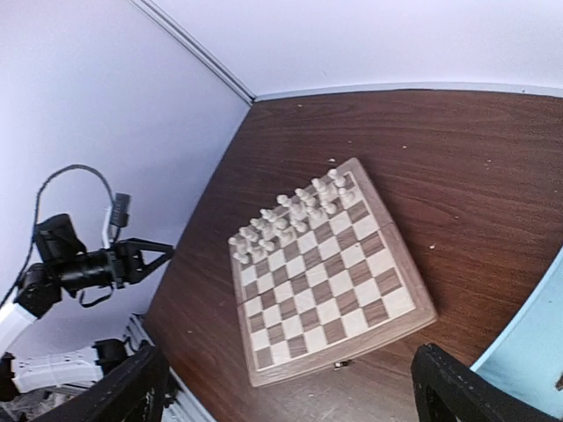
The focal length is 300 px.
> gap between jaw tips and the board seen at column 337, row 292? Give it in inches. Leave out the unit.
12.4
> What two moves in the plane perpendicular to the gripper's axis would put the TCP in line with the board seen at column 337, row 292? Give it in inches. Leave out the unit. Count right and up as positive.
2.7, -6.9
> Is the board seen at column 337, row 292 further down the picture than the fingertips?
no
